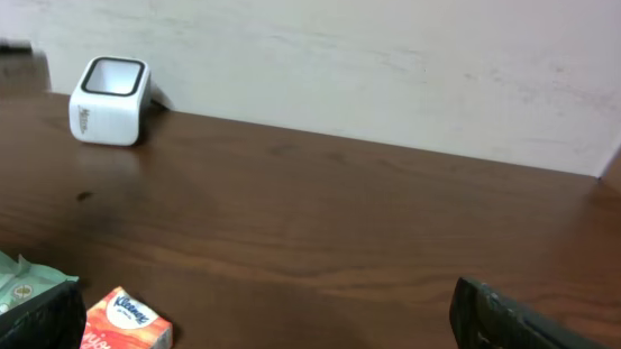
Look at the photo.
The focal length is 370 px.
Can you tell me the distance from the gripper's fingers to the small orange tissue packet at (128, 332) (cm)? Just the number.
16.5

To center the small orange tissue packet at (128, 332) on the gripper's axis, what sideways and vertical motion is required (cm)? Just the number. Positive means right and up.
(-8.3, -10.9)

